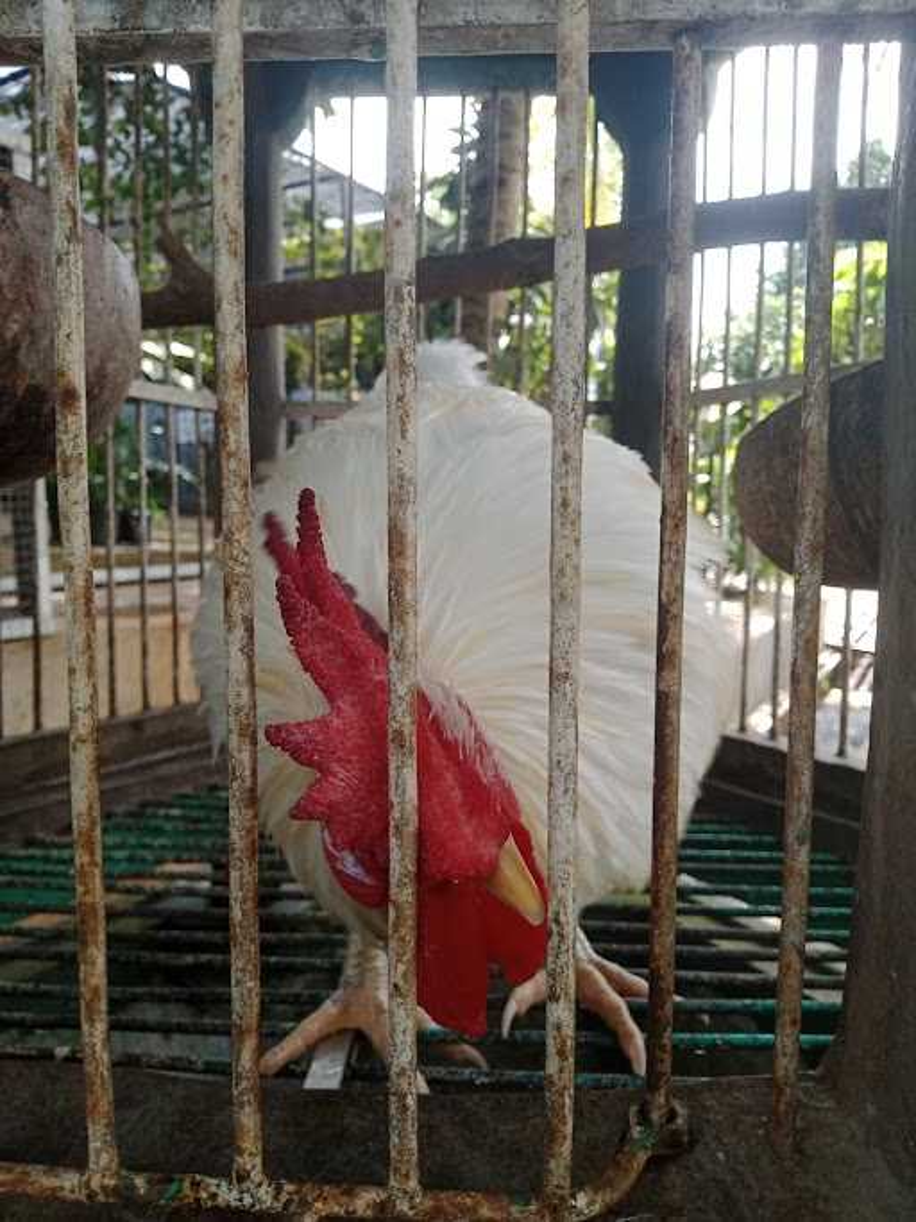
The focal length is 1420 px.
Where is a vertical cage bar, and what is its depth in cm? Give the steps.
Position in the image: (809, 578)
Endpoints: (782, 1133), (827, 50)
Apparent size = √((827 - 782)² + (1133 - 50)²) = 1084 px
Actual size ≈ 29.5 cm
Depth = focal length × actual size / apparent size = 1420 × 29.5 / 1084 = 38.6 cm
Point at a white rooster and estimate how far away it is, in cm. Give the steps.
Position in the image: (462, 695)
Endpoints: (451, 346), (473, 1060)
Apparent size = √((473 - 451)² + (1060 - 346)²) = 714 px
Actual size ≈ 25.9 cm
Depth = focal length × actual size / apparent size = 1420 × 25.9 / 714 = 51.5 cm
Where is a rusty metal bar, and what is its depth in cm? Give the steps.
Position in the image: (673, 571)
Endpoints: (655, 1117), (691, 43)
Apparent size = √((691 - 655)² + (1117 - 43)²) = 1075 px
Actual size ≈ 28.7 cm
Depth = focal length × actual size / apparent size = 1420 × 28.7 / 1075 = 37.9 cm
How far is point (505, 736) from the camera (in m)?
0.489
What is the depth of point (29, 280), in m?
0.455
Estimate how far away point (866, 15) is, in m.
0.366
